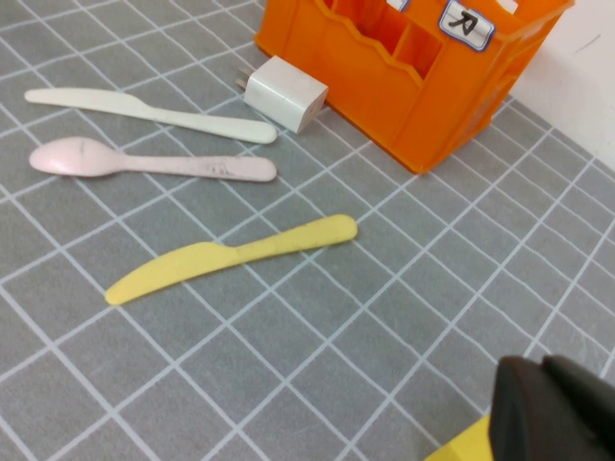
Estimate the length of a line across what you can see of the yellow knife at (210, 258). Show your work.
Real size ≈ 17.3 cm
Edges: (112, 286), (353, 219)
Size in pixels = sqrt((353 - 112)^2 + (286 - 219)^2) = 250 px
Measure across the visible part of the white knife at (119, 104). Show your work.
Real size ≈ 17.6 cm
Edges: (33, 89), (276, 133)
Size in pixels = sqrt((276 - 33)^2 + (133 - 89)^2) = 247 px
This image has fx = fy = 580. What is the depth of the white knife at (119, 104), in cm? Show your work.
Distance from the camera = focal length * real size / size in pixels = 580 * 17.6 / 247 = 41.3 cm
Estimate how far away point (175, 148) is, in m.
0.424
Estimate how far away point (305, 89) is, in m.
0.464
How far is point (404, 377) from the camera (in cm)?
35.9
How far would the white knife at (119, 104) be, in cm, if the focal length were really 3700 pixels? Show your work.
Distance from the camera = focal length * real size / size in pixels = 3700 * 17.6 / 247 = 263.6 cm
